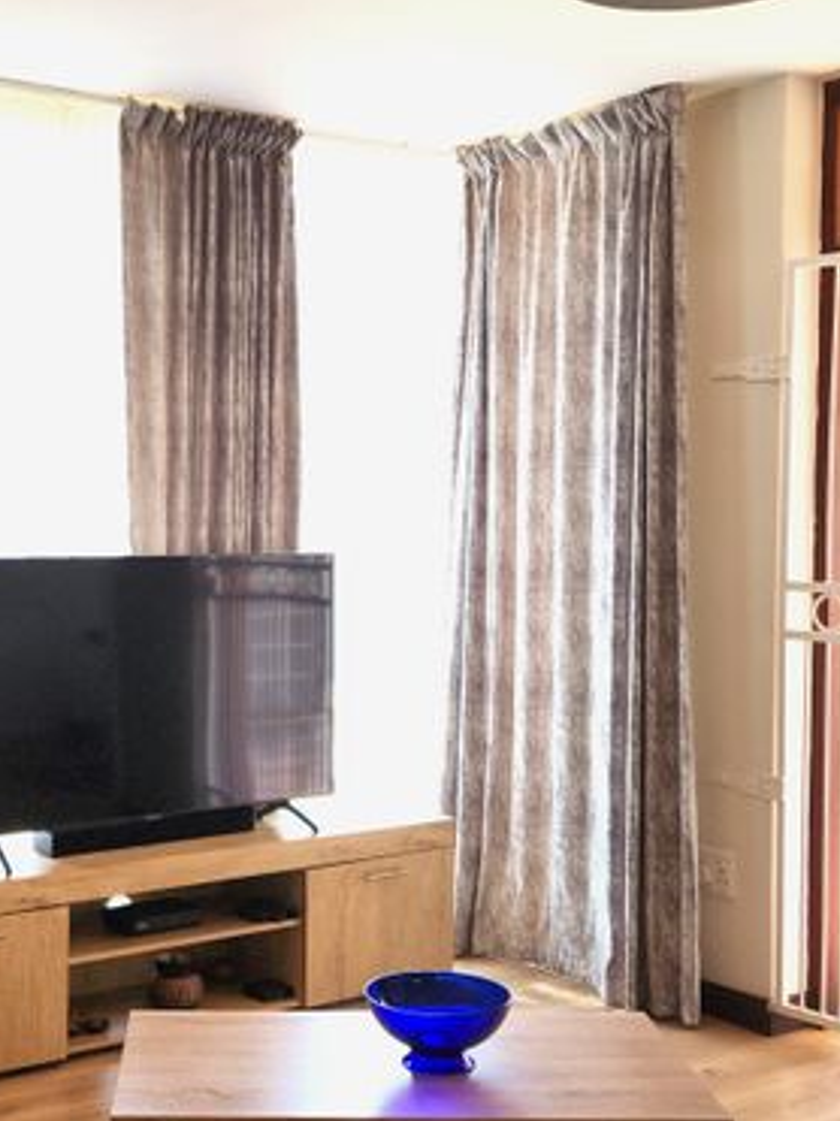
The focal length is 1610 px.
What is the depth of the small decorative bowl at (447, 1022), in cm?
279.8
